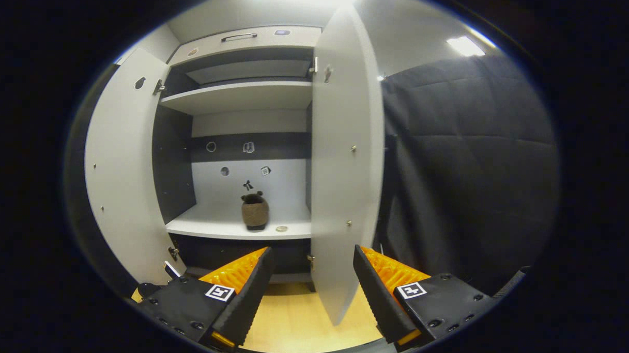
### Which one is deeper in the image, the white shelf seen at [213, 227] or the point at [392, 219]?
I'd go with the point at [392, 219].

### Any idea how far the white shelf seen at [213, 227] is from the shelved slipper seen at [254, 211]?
Estimated: 14.7 centimeters.

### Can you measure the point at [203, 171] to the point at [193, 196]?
13.3 centimeters

